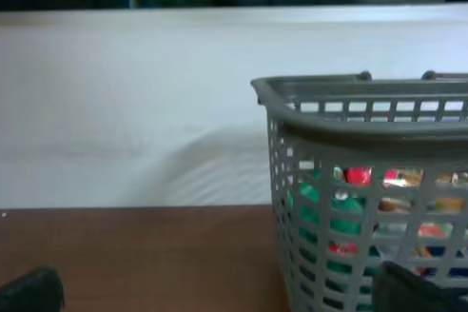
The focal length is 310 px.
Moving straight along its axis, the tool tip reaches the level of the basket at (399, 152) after 0.125 m.
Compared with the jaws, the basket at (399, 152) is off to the right.
